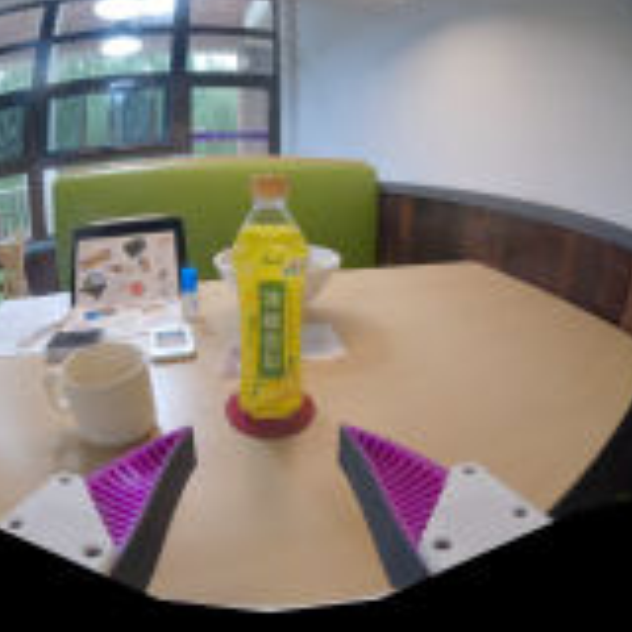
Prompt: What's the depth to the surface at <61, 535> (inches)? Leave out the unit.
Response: 2.0

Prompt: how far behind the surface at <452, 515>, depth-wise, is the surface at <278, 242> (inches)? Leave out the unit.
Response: 8.4

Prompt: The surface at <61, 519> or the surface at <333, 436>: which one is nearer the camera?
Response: surface at <61, 519>

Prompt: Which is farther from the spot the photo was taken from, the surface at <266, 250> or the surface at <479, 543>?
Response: surface at <266, 250>

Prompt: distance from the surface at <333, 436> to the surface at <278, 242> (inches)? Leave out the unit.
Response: 8.3

